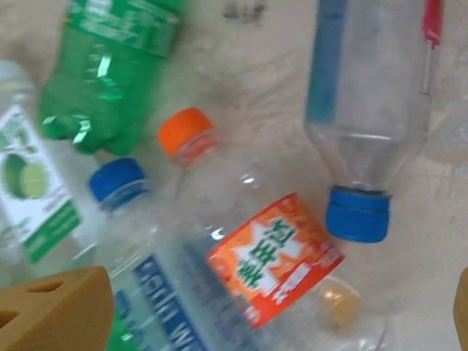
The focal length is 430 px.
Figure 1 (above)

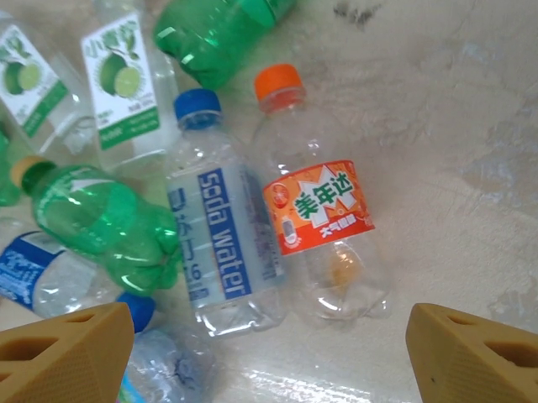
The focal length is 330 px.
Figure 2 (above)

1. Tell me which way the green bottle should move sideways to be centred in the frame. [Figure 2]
Right
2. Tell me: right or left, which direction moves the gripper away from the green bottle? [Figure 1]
Right
